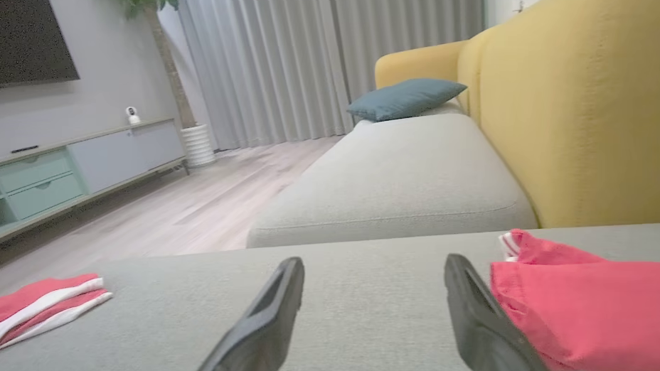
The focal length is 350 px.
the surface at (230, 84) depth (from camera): 4.1 m
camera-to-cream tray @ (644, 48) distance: no cream tray visible
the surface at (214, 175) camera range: 3.1 m
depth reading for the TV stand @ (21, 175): 2.0 m
